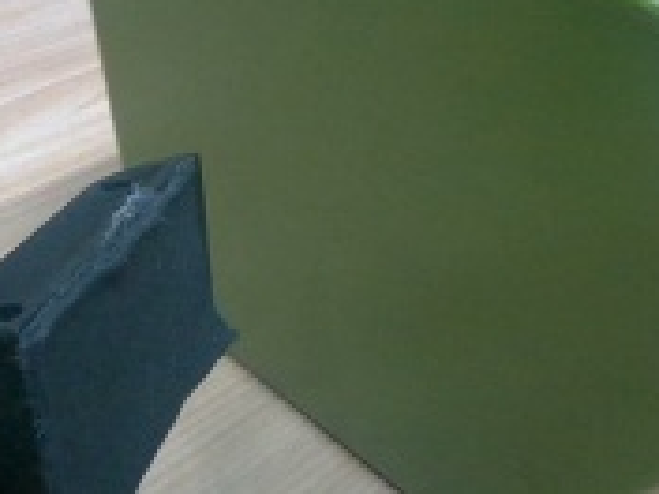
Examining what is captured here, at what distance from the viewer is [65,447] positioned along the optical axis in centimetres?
7.4

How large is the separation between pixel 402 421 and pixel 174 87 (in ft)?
0.270

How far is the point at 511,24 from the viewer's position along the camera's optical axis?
0.100 meters

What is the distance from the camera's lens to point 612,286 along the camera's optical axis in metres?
0.110

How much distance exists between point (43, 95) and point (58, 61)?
0.024m

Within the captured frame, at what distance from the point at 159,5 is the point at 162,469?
10.2 centimetres

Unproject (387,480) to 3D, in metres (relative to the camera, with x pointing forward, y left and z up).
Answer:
(0.189, -0.014, -0.053)

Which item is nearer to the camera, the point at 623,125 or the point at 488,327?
the point at 623,125

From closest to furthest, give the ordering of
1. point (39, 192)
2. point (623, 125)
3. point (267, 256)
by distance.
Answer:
point (623, 125), point (267, 256), point (39, 192)

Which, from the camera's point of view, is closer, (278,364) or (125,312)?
(125,312)

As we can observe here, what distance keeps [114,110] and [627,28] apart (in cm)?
13.6

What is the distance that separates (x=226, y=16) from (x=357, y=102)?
0.106 feet

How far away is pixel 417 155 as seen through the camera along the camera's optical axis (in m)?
0.126

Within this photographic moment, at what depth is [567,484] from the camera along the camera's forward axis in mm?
140

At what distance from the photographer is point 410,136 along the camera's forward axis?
12.5 cm

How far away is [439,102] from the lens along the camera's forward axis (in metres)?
0.116

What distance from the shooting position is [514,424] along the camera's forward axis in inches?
5.55

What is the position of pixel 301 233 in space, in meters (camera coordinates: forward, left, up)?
(0.161, 0.005, 0.003)

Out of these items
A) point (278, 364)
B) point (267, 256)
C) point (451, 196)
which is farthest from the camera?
point (278, 364)

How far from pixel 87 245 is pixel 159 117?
0.104 meters

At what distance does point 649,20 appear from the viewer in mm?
86

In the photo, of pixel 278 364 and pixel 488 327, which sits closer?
pixel 488 327

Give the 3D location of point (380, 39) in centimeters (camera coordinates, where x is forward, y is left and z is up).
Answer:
(11.9, -0.8, 3.1)
